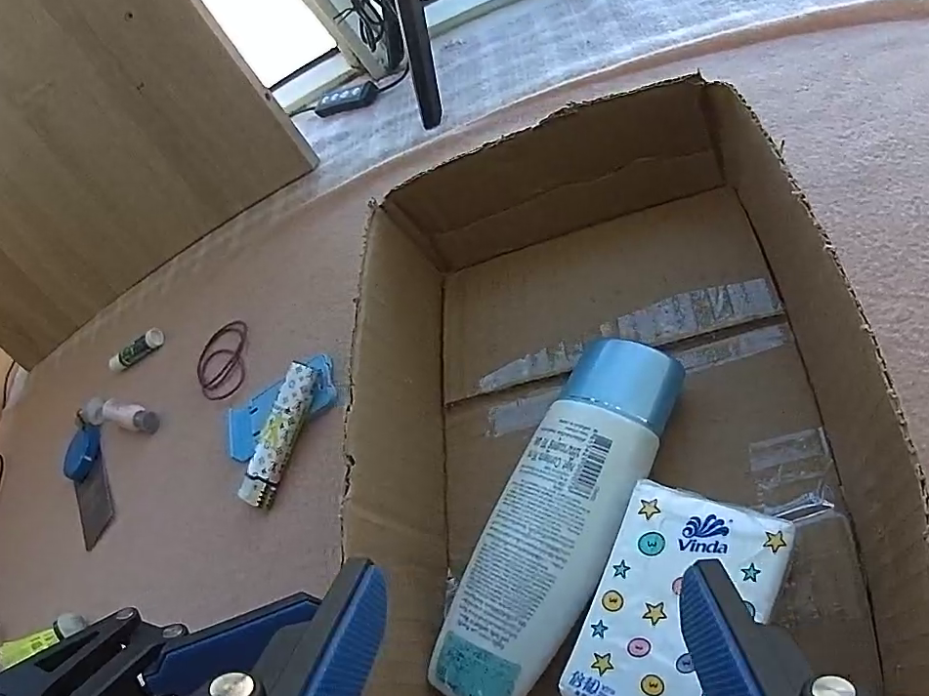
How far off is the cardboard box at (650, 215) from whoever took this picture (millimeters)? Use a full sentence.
Relative to the camera, the cardboard box at (650, 215) sits at a depth of 270 millimeters.

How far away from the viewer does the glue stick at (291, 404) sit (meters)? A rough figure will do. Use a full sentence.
The camera sees the glue stick at (291, 404) at a depth of 0.30 meters.

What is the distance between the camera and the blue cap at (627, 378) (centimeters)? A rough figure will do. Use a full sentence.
The depth of the blue cap at (627, 378) is 21 centimeters.

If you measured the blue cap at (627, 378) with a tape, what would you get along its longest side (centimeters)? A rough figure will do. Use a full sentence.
Taking its longest dimension, the blue cap at (627, 378) measures about 4 centimeters.

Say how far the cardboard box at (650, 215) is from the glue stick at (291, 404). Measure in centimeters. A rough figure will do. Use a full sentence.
Going straight from the cardboard box at (650, 215) to the glue stick at (291, 404) covers 21 centimeters.

